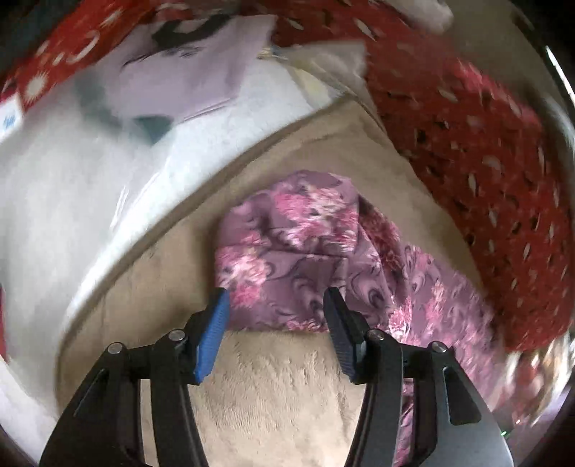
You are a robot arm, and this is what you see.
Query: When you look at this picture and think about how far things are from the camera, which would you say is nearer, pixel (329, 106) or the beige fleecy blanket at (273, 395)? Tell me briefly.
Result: The beige fleecy blanket at (273, 395) sits closer.
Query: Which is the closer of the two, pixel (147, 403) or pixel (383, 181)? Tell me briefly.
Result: Pixel (147, 403) is in front.
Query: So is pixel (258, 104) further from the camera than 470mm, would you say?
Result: Nope.
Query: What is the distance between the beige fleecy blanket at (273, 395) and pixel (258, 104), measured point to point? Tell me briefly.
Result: Roughly 256mm in a straight line.
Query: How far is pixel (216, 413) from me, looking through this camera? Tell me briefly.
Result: 106mm or so.
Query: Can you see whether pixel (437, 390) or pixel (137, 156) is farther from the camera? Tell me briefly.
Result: The farther one is pixel (137, 156).
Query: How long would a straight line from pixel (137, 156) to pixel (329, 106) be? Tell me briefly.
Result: ~225mm
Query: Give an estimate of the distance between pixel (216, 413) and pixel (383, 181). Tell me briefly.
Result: Somewhere around 272mm.
